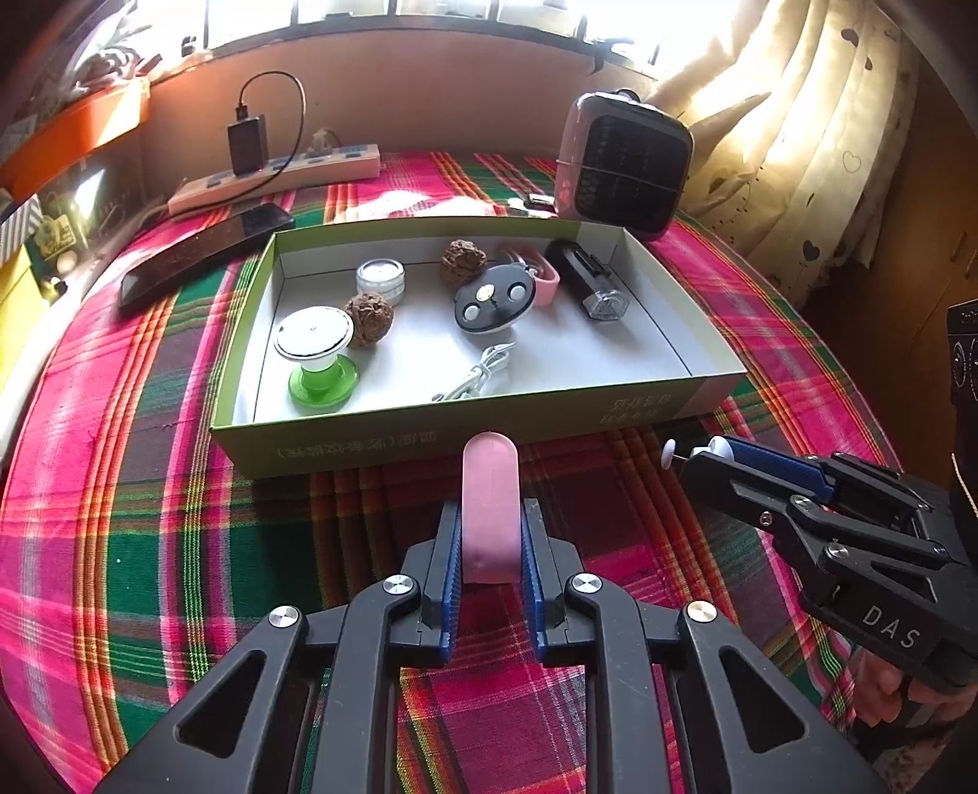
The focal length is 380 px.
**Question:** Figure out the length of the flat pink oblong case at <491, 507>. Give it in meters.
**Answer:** About 0.048 meters, I think.

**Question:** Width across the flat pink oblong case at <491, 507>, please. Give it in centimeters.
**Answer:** About 1.8 centimeters.

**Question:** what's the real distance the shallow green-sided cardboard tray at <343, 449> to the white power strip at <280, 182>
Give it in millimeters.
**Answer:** It's about 355 millimeters.

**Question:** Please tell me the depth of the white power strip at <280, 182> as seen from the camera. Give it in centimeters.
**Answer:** Depth: 30.0 centimeters.

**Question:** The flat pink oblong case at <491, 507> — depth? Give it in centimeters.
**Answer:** Looks like 10.9 centimeters.

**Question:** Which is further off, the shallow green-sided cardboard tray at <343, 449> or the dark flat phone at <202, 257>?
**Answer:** The dark flat phone is more distant.

